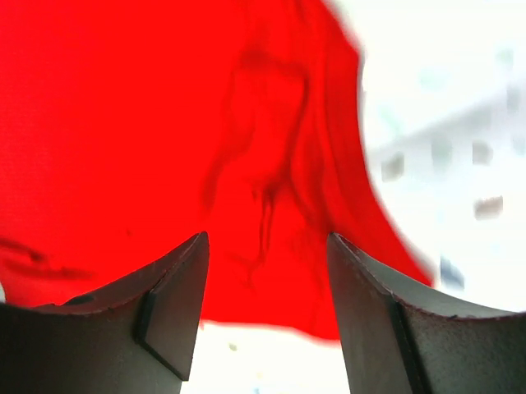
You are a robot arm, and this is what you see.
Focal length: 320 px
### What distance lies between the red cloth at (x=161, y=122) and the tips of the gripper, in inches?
It measures 6.3 in.

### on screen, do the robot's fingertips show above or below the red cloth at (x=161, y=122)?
In the image, the robot's fingertips are below the red cloth at (x=161, y=122).

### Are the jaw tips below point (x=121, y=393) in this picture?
No.

